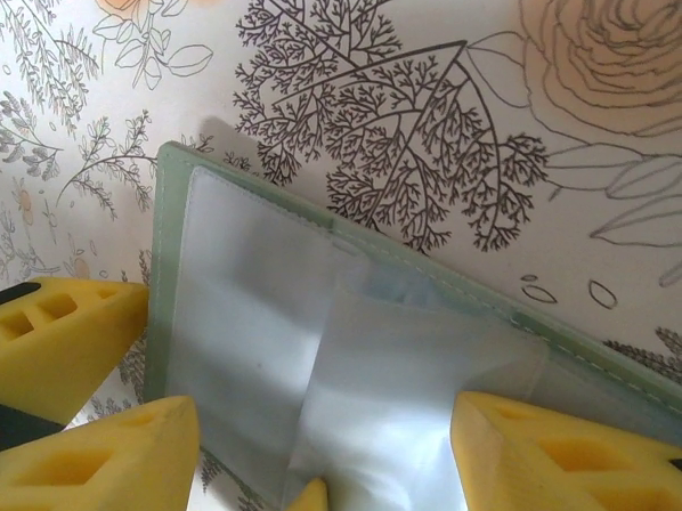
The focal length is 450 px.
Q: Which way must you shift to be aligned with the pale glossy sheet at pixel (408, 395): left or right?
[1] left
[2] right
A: [2]
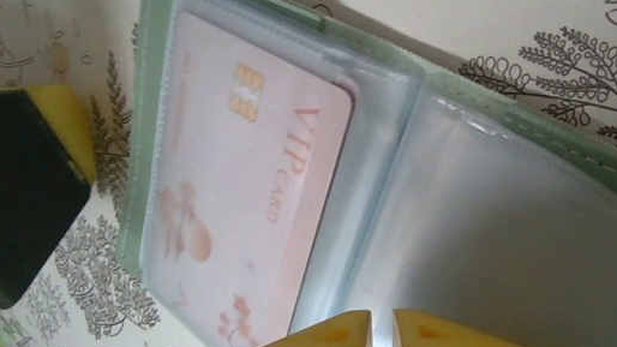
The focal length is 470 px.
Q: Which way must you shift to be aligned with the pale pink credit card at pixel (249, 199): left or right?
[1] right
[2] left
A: [2]
